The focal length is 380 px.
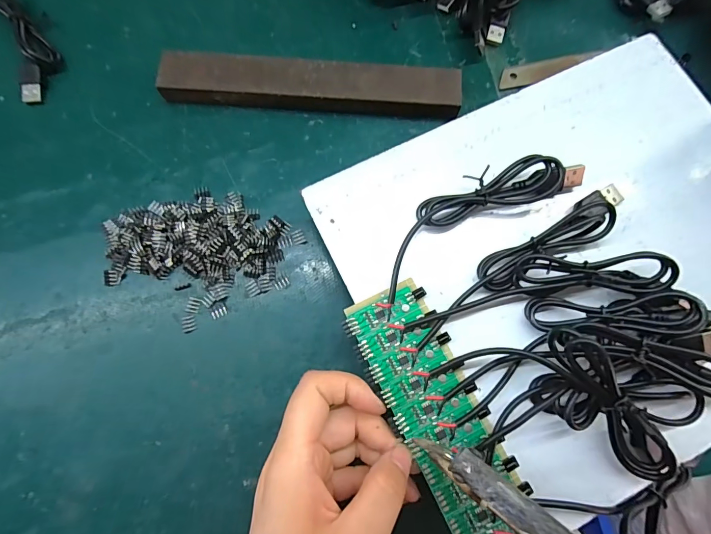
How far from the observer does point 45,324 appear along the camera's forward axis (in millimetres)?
234

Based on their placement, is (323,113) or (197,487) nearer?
(197,487)

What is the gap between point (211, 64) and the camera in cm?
26.2

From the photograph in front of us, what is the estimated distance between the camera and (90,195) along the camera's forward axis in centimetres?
25.4

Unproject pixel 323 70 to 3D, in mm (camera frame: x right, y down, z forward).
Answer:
(-23, -137, 262)

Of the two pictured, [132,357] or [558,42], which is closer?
[132,357]

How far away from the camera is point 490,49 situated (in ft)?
0.926

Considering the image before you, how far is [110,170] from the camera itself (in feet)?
0.854

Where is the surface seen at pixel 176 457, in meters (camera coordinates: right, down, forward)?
(-0.104, 0.110, 0.218)

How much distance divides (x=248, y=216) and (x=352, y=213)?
75mm

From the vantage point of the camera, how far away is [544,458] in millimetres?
189

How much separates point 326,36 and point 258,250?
17.5cm

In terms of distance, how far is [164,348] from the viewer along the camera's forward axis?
0.765 feet

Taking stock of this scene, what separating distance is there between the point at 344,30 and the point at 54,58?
21.4 centimetres

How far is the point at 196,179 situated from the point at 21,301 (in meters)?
0.131

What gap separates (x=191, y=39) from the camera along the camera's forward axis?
0.929ft

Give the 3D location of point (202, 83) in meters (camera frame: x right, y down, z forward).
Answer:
(-0.106, -0.127, 0.260)

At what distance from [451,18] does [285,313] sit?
0.839 feet

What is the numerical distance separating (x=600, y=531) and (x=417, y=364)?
0.708 m

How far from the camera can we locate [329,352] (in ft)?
0.768

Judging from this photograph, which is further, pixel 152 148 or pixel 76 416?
pixel 152 148
